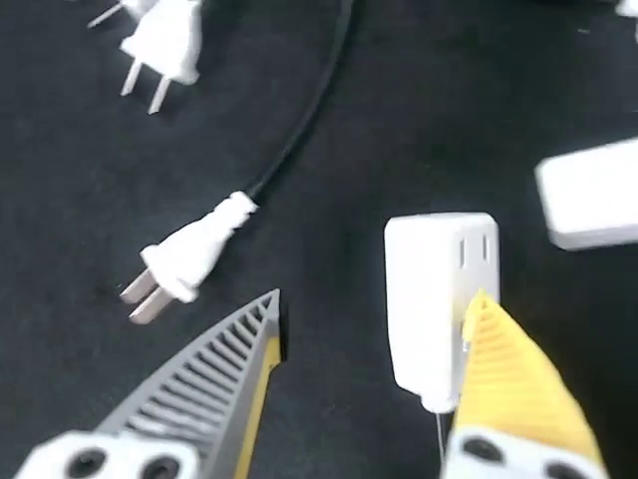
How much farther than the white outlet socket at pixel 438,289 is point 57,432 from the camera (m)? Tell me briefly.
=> 0.041 metres.
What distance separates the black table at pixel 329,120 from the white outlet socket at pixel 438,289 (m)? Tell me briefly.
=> They're about 0.069 metres apart.
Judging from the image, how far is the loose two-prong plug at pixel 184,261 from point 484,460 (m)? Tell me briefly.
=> The distance is about 0.103 metres.
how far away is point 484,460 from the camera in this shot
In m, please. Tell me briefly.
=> Its depth is about 0.072 metres.
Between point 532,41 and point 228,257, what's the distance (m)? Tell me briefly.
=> Approximately 0.123 metres.
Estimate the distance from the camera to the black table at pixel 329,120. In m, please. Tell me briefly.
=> Roughly 0.155 metres.
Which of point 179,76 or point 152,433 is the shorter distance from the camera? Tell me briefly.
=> Point 152,433 is nearer the lens.
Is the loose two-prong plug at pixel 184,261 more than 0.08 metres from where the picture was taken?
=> yep
